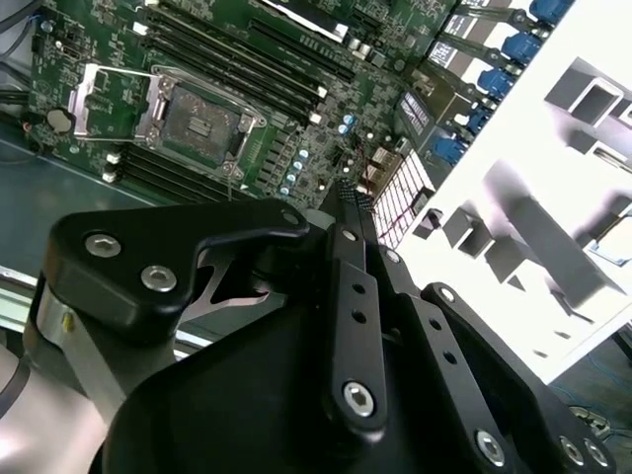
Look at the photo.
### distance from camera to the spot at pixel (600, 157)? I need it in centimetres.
Looks like 34 centimetres.

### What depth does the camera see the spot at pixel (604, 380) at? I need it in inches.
I'd estimate 69 inches.

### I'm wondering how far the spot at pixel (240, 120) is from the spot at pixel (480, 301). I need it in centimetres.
Close to 34 centimetres.

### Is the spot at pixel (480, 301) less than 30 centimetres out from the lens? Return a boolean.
false

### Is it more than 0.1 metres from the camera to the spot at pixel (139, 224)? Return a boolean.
false

